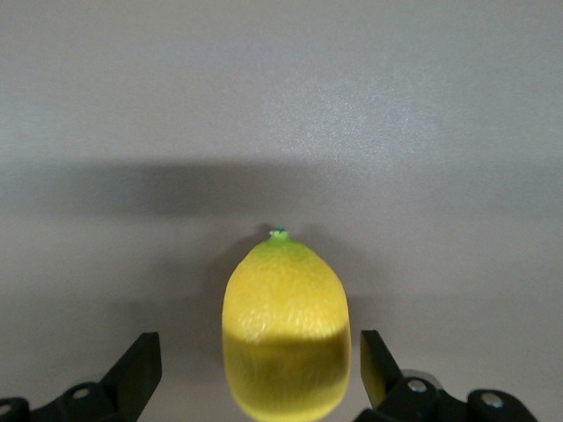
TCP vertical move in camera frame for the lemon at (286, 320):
Up.
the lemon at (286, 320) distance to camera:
5 inches.
